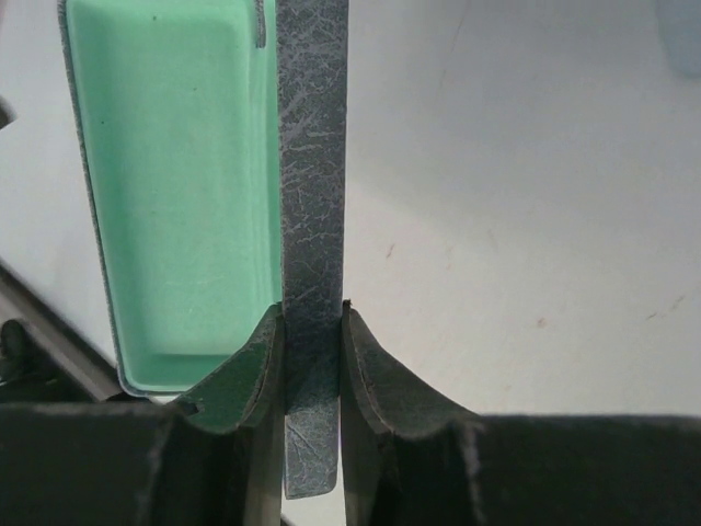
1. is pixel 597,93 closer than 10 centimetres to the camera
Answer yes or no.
no
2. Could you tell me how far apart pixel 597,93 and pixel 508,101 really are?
Roughly 4.7 centimetres in a straight line.
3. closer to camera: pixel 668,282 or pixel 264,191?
Pixel 264,191, by the look of it.
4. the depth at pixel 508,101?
29.2 centimetres from the camera.
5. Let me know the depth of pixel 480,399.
Looks like 31.5 centimetres.
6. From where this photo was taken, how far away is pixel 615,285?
It's about 28.0 centimetres away.
